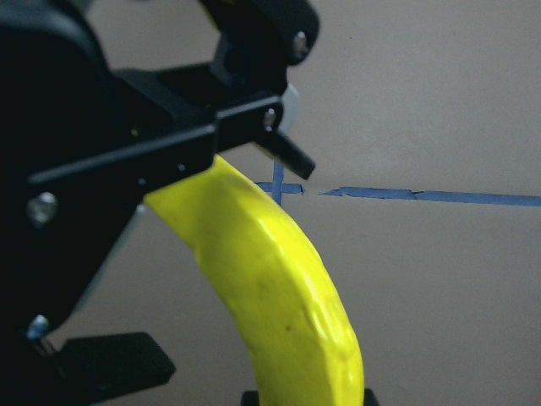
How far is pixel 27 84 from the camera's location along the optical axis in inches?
2.82

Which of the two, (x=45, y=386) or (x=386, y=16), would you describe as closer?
(x=45, y=386)

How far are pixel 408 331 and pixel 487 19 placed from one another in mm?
360

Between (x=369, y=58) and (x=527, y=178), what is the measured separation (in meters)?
0.196

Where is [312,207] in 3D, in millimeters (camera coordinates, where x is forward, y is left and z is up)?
(357, -37, -6)

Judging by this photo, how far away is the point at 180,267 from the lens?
33.6cm

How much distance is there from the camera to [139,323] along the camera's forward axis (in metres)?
0.319

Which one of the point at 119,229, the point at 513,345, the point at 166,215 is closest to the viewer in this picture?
the point at 119,229

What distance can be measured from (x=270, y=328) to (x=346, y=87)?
1.081ft

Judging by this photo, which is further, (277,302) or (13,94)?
(277,302)

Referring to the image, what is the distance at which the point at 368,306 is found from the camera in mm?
324

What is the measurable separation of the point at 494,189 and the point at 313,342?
1.039 feet

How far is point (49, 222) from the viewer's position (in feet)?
0.278

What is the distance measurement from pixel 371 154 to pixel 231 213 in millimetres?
268

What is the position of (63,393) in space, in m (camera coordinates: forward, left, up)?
(0.113, 0.060, -0.056)

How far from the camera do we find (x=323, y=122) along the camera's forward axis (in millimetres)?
390

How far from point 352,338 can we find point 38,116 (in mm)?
105

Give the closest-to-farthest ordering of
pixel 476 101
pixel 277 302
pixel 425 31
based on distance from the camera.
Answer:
pixel 277 302
pixel 476 101
pixel 425 31

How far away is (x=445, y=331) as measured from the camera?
1.041 ft

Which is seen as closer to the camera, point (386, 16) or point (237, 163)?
point (237, 163)

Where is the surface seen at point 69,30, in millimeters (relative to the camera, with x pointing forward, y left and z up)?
(72, 37, 32)

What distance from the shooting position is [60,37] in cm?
7.1

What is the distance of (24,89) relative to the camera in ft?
0.236
